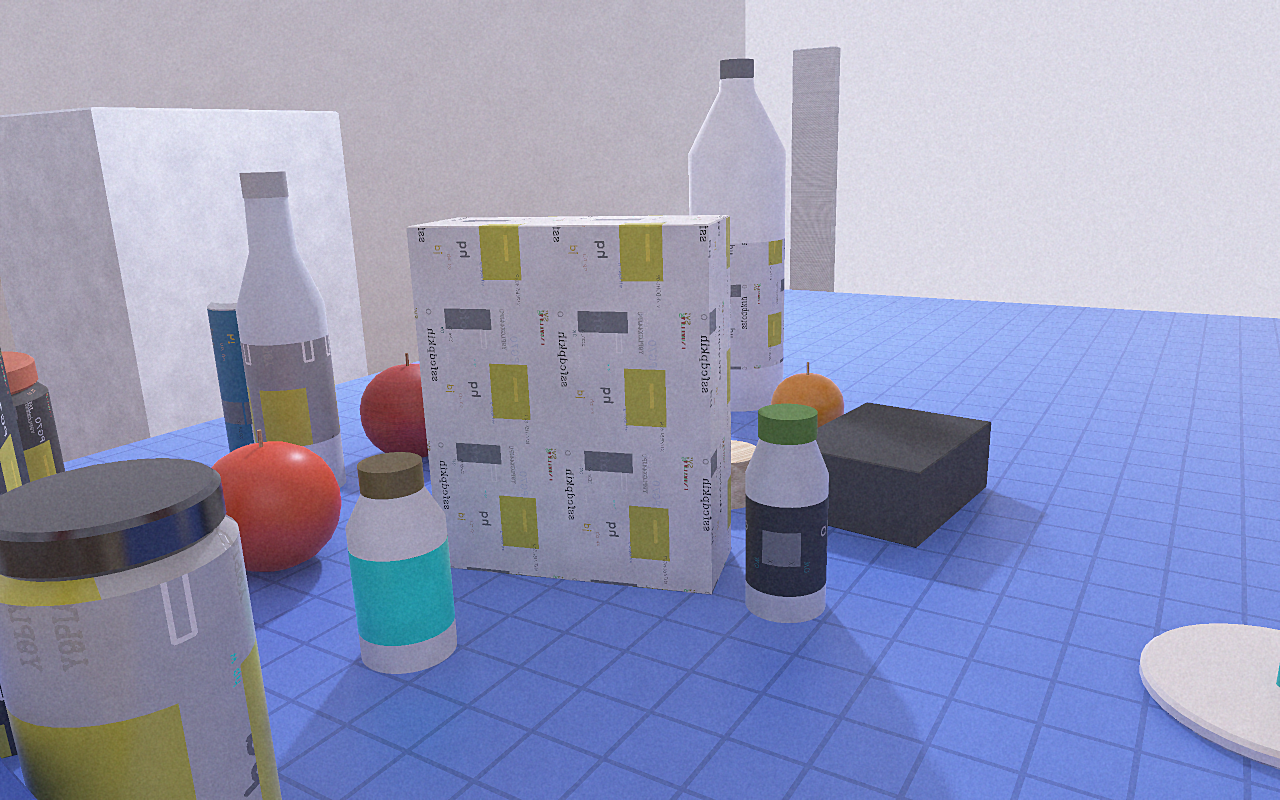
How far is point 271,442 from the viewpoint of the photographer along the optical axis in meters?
0.555

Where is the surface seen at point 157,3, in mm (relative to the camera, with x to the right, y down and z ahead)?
(-1822, -1497, 3458)

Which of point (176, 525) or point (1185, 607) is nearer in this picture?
point (176, 525)

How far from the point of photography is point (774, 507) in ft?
1.508

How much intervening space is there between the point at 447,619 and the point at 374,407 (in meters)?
0.304

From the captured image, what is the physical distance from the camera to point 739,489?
24.49 inches

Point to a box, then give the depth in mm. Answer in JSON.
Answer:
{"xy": [579, 394], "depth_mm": 495}

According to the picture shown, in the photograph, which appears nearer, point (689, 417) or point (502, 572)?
point (689, 417)

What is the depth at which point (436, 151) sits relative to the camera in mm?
4381

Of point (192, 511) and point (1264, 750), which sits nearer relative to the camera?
point (192, 511)

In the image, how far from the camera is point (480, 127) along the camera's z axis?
14.851 feet

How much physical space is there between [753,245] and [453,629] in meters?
0.476

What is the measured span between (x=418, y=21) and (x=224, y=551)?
4.395 meters

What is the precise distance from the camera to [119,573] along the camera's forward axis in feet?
0.858

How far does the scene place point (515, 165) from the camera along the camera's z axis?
4709 mm

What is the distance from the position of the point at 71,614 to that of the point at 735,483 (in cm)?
42.8

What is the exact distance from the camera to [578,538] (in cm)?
51.9

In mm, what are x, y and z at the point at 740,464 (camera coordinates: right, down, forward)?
(68, 43, 617)
